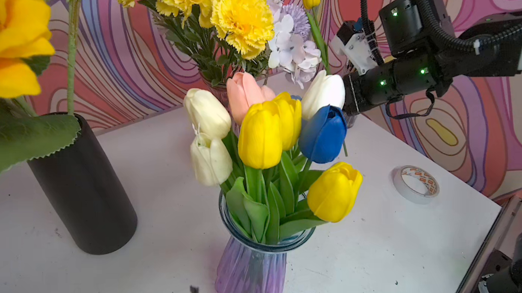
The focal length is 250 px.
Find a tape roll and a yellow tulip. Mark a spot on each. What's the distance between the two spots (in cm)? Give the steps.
Tape roll: pixel (416, 185), depth ≈ 58.8 cm
Yellow tulip: pixel (333, 189), depth ≈ 17.1 cm
Difference in the image plane ≈ 33.0 cm
Depth difference = 58.8 − 17.1 = 41.7 cm
Total distance = √(difference in the image plane² + depth difference²) = √(33.0² + 41.7²) = 53.2 cm
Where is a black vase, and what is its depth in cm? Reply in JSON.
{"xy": [75, 174], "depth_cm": 30.6}
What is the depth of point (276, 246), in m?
0.223
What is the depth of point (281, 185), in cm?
22.6
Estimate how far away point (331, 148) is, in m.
0.189
